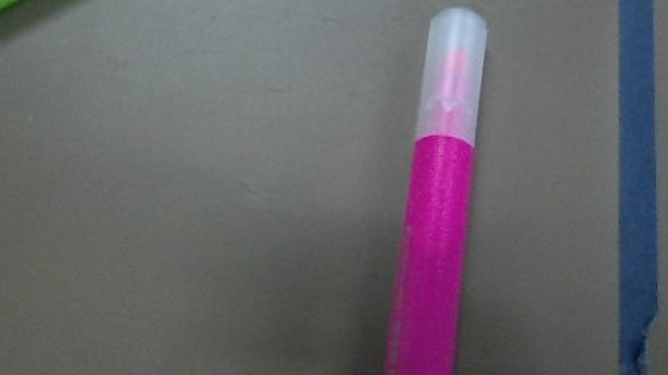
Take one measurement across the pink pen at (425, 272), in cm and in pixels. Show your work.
Actual size ≈ 1.5 cm
Opposite edges: (399, 269), (459, 276)
Size in the image = √((459 − 399)² + (276 − 269)²) = 60 px
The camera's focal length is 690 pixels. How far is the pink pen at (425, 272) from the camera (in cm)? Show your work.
Distance = focal length × actual size ÷ size in the image = 690 × 1.5 ÷ 60 = 17.2 cm
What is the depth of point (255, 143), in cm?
18.4
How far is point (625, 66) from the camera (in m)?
0.192
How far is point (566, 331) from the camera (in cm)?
17.2
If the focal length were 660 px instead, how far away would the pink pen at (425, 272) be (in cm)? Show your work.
Distance = focal length × actual size ÷ size in the image = 660 × 1.5 ÷ 60 = 16.5 cm
